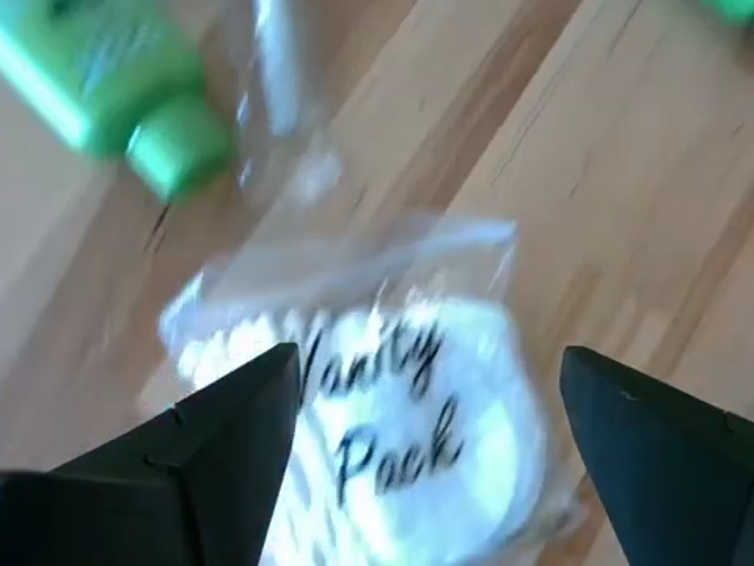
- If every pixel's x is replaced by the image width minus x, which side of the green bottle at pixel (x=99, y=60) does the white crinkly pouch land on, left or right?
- left
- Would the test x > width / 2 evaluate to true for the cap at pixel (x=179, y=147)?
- no
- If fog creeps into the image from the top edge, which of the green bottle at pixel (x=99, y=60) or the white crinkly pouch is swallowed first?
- the green bottle
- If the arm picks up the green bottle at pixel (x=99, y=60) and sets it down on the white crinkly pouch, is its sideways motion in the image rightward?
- yes
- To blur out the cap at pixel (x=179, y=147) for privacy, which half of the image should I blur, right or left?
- left
